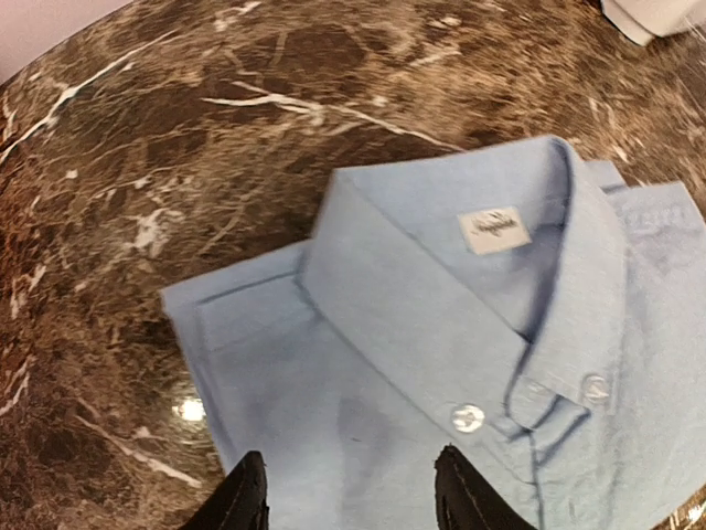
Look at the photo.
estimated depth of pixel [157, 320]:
18.6 cm
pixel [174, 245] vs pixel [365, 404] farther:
Pixel [174, 245]
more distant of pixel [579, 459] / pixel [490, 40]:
Pixel [490, 40]
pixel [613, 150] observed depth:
21.9 cm
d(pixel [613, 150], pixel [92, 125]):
37.8 cm
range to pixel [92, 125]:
21.6 cm
